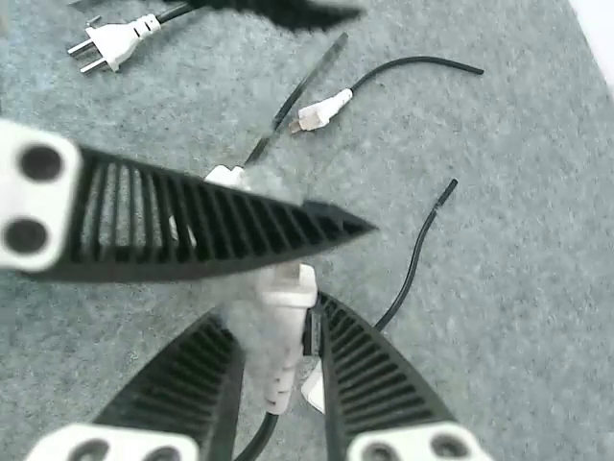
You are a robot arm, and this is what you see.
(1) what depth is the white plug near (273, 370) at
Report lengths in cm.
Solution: roughly 11.8 cm
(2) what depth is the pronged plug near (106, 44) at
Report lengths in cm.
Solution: roughly 25.1 cm
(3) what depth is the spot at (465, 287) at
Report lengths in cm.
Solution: roughly 31.0 cm
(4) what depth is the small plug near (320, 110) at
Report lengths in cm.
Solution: roughly 27.8 cm
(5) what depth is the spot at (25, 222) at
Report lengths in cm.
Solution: roughly 6.5 cm
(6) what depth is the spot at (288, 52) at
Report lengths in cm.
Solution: roughly 29.8 cm
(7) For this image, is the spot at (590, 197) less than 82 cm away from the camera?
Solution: yes
